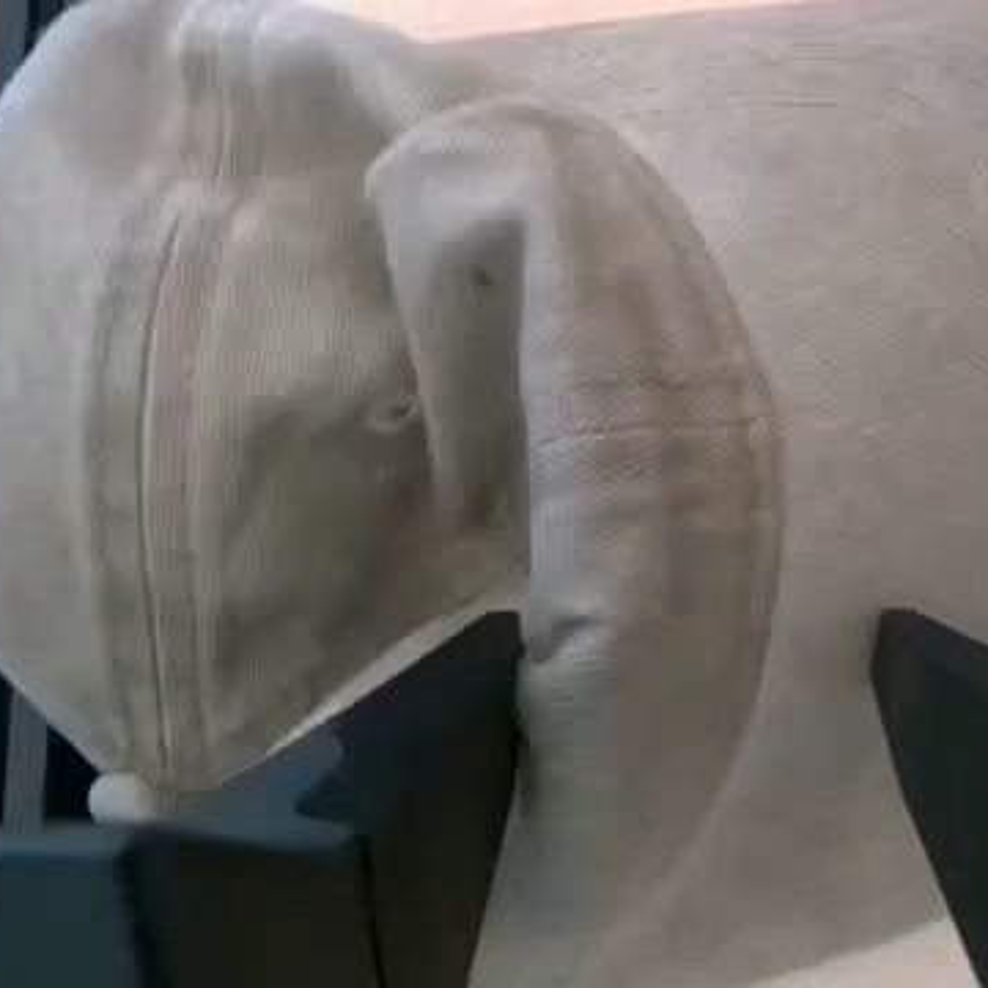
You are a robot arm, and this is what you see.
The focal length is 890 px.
> If this photo were rotated 90 degrees counterclockwise, would the beige hat end up nearer the top or bottom?
Top
> If someone accidentally deleted half the image and the beige hat vanished, which half went, left or right?
Right
